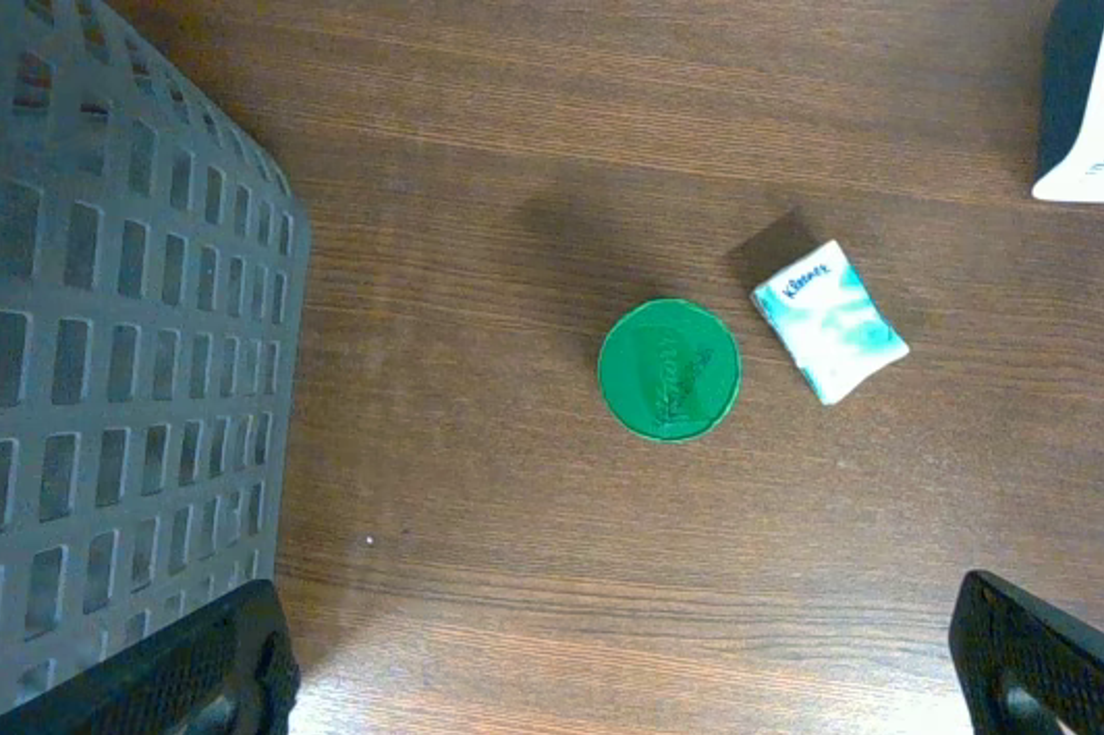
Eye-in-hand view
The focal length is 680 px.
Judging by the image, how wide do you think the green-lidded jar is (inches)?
2.5 inches
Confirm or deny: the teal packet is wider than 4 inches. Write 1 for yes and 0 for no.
0
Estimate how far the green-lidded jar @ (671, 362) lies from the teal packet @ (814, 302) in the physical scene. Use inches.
4.0 inches
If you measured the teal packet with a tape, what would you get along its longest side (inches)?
2.8 inches
